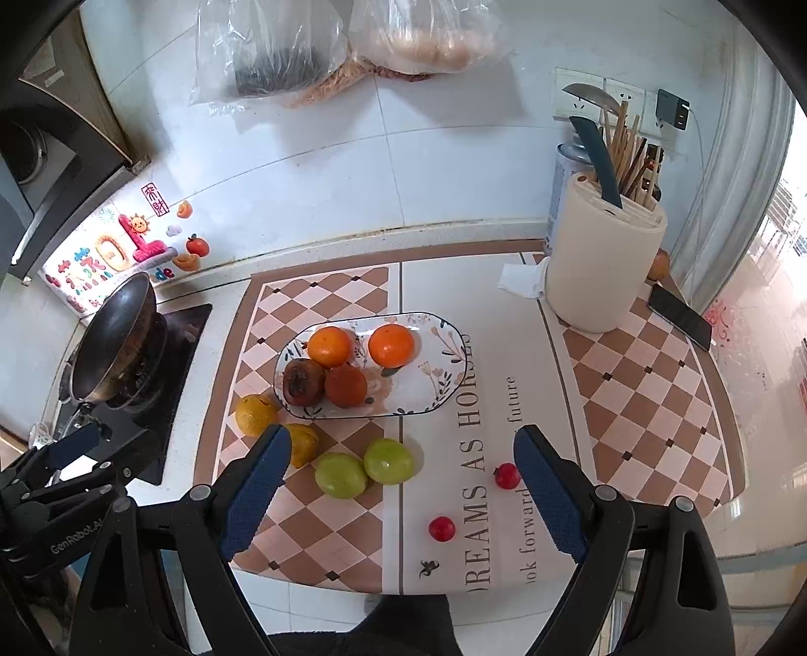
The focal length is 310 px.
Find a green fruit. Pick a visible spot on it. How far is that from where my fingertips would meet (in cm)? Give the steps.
Where the fingertips would meet: pixel (404, 428), depth: about 12.9 cm
Green fruit: pixel (388, 461), depth: about 33.1 cm
Forward = object depth - fingertip depth = 33.1 - 12.9 = 20.2 cm
Right of the fingertips: about -1.7 cm
Down from the fingertips: about 9.6 cm
Distance = sqrt(forward^2 + right^2 + down^2) = sqrt(20.2^2 + (-1.7)^2 + 9.6^2) = 22.4 cm
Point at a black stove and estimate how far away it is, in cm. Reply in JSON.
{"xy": [155, 413], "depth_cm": 45.9}
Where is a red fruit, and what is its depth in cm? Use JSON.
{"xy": [508, 477], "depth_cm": 32.0}
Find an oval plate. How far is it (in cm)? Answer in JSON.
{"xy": [416, 388], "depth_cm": 41.6}
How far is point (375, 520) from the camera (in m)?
0.33
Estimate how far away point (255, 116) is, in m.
0.35
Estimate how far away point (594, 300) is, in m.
0.38
